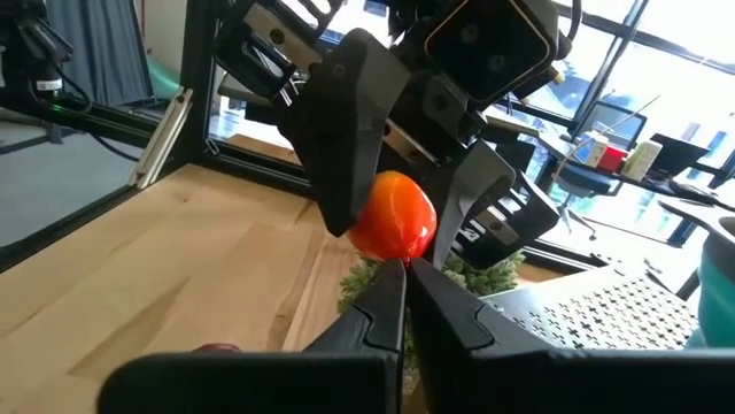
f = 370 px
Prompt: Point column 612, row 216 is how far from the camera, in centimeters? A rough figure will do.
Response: 364 centimeters

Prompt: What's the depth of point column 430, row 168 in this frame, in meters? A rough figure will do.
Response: 0.18 meters

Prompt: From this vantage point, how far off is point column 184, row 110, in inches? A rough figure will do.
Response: 20 inches

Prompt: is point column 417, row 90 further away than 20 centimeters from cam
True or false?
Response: false

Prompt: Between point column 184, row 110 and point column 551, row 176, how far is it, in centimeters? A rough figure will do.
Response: 241 centimeters

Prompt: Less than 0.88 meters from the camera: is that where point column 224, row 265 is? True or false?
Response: true

